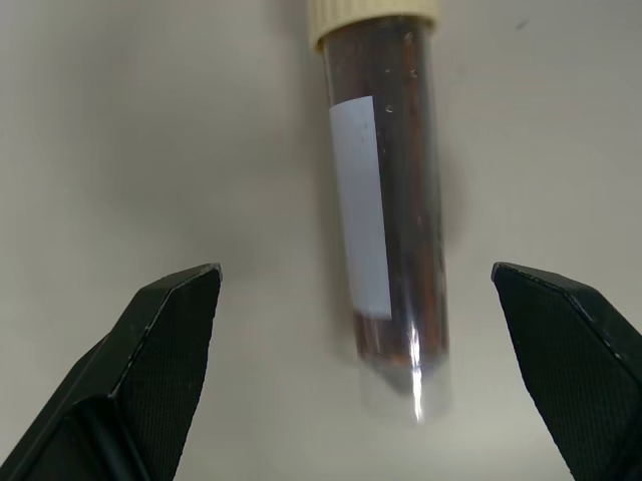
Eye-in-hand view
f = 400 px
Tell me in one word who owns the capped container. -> Unknown
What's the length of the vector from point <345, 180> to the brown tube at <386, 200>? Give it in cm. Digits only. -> 1.3
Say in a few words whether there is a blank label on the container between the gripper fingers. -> Yes, there is.
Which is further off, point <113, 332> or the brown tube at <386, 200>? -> brown tube at <386, 200>
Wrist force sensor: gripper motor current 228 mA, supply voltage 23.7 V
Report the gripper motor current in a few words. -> It is 228 mA.
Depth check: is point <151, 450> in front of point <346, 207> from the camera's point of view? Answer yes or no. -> yes
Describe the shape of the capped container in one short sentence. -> It is a long, narrow cylinder.
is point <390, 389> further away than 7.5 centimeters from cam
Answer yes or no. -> yes
